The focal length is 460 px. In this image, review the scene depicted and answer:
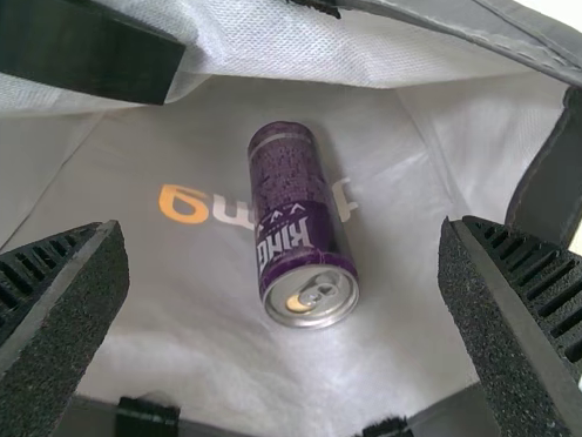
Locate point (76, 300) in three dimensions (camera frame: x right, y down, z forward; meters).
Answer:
(-0.042, 0.016, 0.092)

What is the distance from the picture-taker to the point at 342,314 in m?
0.263

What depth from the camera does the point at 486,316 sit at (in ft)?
0.280

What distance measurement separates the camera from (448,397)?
0.202 m

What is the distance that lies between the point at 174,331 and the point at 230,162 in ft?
0.585

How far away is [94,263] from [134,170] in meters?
0.263

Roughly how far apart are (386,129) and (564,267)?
29.5 centimetres

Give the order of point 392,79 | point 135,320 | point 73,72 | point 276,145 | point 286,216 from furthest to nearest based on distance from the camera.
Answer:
point 276,145
point 286,216
point 135,320
point 392,79
point 73,72

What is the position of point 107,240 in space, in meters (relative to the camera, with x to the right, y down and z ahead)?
(-0.041, 0.005, 0.107)

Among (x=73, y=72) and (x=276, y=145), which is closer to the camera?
(x=73, y=72)

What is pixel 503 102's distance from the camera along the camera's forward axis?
0.489 ft

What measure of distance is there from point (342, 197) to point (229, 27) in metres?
0.201

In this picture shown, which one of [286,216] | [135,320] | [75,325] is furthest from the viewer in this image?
[286,216]

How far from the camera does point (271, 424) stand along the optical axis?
0.219 meters

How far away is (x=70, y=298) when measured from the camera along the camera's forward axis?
89 millimetres

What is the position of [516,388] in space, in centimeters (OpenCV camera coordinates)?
(3.6, 2.7, 7.2)

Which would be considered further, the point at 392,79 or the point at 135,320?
the point at 135,320

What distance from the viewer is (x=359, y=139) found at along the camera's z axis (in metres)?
0.375

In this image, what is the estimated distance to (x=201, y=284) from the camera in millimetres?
276

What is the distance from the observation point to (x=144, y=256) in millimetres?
281

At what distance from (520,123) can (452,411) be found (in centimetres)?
12.8

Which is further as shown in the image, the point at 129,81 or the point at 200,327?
the point at 200,327

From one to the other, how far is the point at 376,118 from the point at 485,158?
0.759 feet
